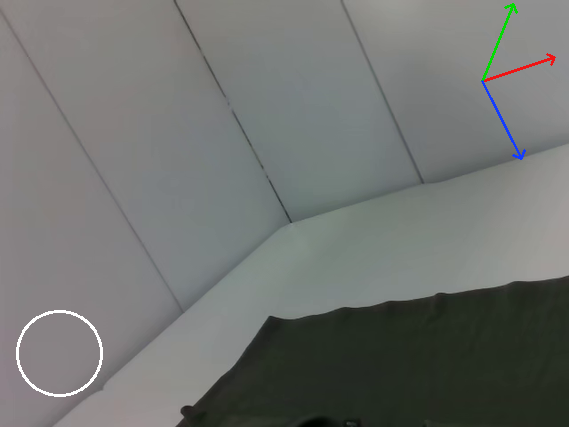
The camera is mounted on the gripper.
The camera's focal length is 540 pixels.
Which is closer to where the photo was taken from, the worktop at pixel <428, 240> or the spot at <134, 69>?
Of the spot at <134, 69> and the worktop at pixel <428, 240>, the one nearer the lens is the worktop at pixel <428, 240>.
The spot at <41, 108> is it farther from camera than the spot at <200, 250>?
No.
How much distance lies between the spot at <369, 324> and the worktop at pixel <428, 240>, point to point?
distance from the spot at <369, 324> to the worktop at pixel <428, 240> is roughly 20.7 cm
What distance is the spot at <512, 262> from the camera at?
The camera is separated from the spot at <512, 262> by 61.5 cm.
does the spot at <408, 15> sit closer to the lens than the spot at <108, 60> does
Yes.
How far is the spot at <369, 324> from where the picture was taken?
The spot at <369, 324> is at a depth of 64.4 cm.
